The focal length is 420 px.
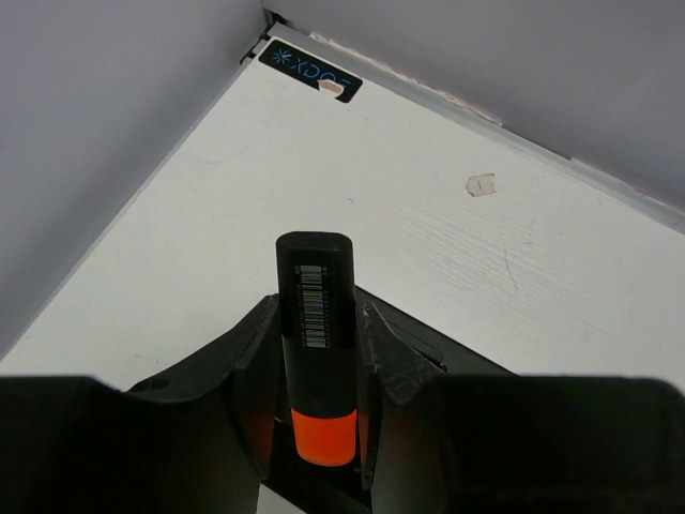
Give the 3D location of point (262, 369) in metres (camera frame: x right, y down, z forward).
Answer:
(-0.018, 0.027, 0.104)

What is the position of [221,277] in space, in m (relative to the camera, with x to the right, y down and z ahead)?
(-0.097, 0.014, 0.362)

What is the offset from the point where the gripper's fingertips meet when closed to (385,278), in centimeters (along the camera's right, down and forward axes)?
(5.0, -0.1, 21.3)

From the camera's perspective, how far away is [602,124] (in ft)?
1.22

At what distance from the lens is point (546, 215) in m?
0.38

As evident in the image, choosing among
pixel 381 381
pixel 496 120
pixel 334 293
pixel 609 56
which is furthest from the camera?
pixel 496 120

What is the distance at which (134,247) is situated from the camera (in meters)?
0.37

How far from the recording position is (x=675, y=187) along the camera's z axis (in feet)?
1.26

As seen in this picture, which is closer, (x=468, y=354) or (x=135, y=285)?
(x=468, y=354)

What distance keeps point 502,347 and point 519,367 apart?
0.02m

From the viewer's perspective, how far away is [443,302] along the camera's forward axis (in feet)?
1.17

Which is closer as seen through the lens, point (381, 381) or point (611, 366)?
point (381, 381)

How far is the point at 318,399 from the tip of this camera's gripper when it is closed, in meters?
0.04

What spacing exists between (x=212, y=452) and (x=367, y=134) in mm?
382

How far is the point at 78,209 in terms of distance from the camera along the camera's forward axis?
1.247 ft

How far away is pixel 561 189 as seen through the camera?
15.48 inches

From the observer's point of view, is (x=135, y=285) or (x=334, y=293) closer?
(x=334, y=293)

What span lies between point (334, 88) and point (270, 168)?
0.368ft

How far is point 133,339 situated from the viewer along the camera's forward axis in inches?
13.55

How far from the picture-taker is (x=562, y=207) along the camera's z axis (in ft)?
1.27

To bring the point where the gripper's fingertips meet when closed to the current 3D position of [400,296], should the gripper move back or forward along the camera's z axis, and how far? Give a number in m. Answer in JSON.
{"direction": "forward", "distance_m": 0.208}

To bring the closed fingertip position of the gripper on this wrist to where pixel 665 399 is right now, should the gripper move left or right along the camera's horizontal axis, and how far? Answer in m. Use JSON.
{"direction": "right", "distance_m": 0.031}

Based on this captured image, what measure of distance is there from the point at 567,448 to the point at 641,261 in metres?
0.43

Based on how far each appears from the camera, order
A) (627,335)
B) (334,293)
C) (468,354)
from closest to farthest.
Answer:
(334,293) < (468,354) < (627,335)

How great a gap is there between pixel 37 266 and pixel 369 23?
38.8cm

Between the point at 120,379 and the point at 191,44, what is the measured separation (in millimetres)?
315

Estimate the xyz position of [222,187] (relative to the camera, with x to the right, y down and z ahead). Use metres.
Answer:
(-0.104, -0.068, 0.390)
